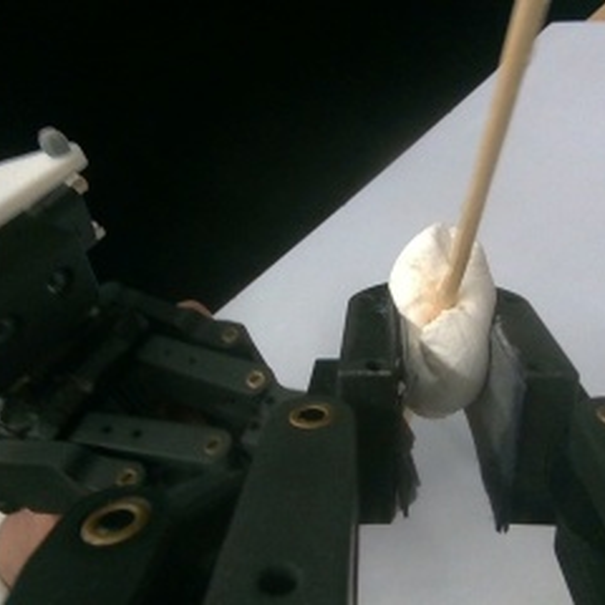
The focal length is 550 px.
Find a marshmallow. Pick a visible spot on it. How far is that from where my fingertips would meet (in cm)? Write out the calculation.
Where the fingertips would meet: pixel (423, 334), depth ≈ 11.2 cm
Marshmallow: pixel (444, 334), depth ≈ 9.1 cm
Forward = object depth − fingertip depth = 9.1 − 11.2 = -2.1 cm
Right of the fingertips ≈ 0.2 cm
Down from the fingertips ≈ -0.1 cm
Total distance = √(forward² + right² + down²) = √((-2.1)² + 0.2² + (-0.1)²) = 2.1 cm
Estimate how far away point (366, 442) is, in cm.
7.6
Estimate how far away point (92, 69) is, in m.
0.720
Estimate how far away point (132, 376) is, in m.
0.175
